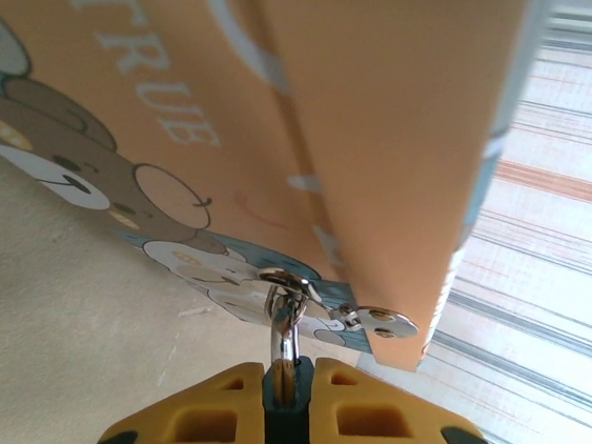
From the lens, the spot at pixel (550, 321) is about 63.7 centimetres away.
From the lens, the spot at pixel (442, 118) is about 3.7 centimetres away.
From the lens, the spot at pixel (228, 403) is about 7.1 centimetres away.
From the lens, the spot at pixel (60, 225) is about 10.8 centimetres away.
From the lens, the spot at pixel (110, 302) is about 13.4 centimetres away.
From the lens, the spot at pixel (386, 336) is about 10.1 centimetres away.
